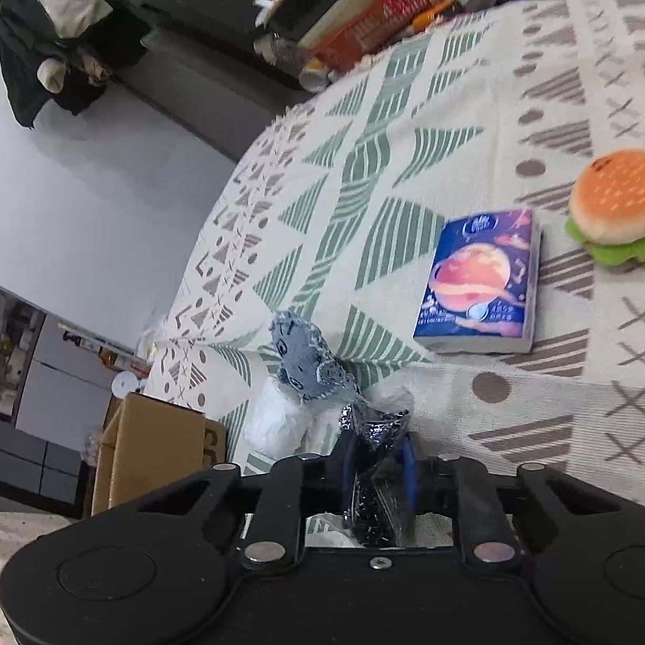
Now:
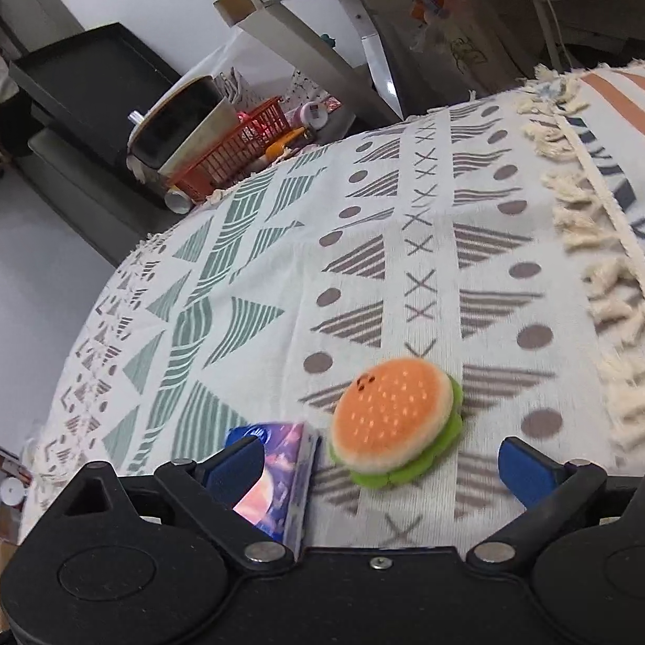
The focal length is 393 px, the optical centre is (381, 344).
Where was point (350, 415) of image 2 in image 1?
[593, 189]
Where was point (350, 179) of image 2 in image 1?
[524, 32]
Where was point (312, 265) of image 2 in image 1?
[507, 93]
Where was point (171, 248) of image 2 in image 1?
[321, 110]
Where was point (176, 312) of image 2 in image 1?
[342, 154]
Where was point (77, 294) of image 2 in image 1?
[197, 189]
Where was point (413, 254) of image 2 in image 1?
[609, 85]
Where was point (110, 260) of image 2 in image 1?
[229, 156]
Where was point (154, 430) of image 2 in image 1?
[327, 259]
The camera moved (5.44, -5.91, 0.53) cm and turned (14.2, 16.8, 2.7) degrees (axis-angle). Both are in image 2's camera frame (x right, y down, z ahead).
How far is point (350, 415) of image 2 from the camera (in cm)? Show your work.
In image 1: (593, 189)
Lens distortion: too large to triangulate
Depth by eye ≈ 16.5 cm
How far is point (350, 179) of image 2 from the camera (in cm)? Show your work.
In image 1: (524, 32)
Lens distortion: too large to triangulate
Depth by eye ≈ 31.0 cm
